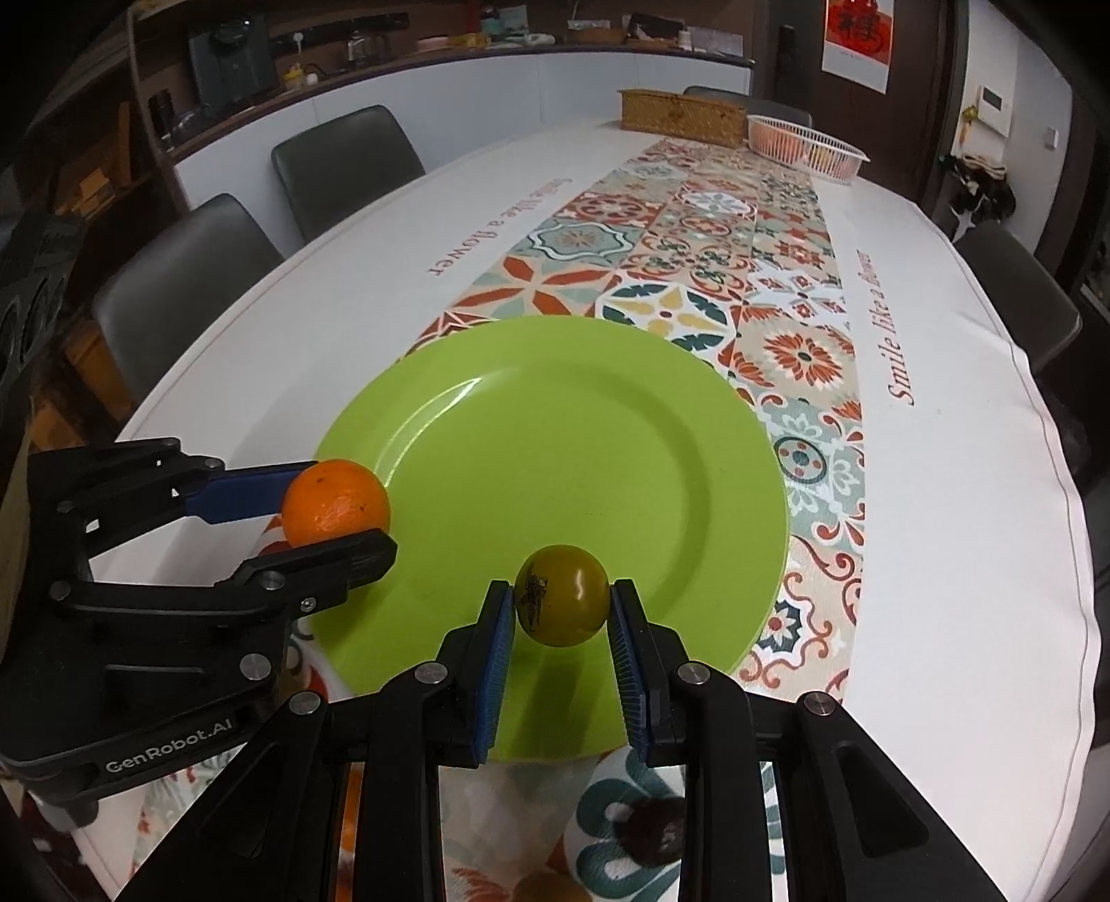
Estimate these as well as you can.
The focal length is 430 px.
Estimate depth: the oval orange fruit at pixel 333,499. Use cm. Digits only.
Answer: 12.7
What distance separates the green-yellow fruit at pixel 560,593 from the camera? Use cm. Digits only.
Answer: 10.9
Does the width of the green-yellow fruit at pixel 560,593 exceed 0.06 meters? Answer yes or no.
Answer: No.
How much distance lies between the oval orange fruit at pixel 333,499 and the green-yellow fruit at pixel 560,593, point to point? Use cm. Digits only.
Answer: 8.1
